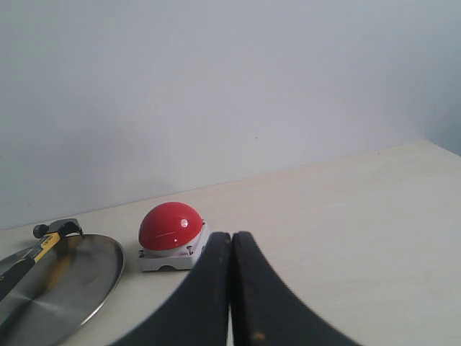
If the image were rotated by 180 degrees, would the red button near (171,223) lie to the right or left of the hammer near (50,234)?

left

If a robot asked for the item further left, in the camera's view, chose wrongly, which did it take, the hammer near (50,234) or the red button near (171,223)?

the red button

